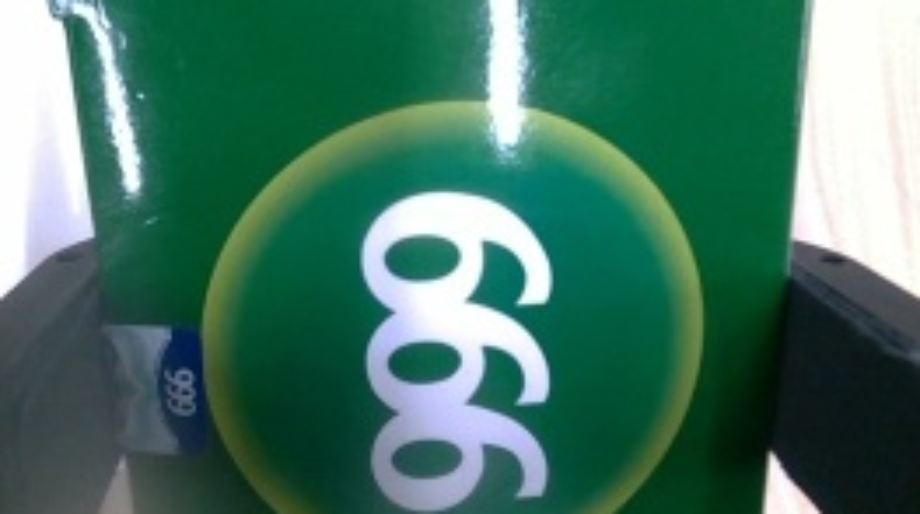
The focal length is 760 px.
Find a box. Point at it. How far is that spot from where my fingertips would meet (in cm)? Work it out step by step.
Where the fingertips would meet: pixel (433, 271), depth ≈ 11.2 cm
Box: pixel (439, 333), depth ≈ 7.9 cm
Forward = object depth - fingertip depth = 7.9 - 11.2 = -3.3 cm
Right of the fingertips ≈ -0.2 cm
Down from the fingertips ≈ 0.5 cm
Total distance = √(forward² + right² + down²) = √((-3.3)² + (-0.2)² + 0.5²) = 3.3 cm
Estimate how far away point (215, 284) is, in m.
0.08
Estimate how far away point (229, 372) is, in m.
0.08
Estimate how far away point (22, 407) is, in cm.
6.7
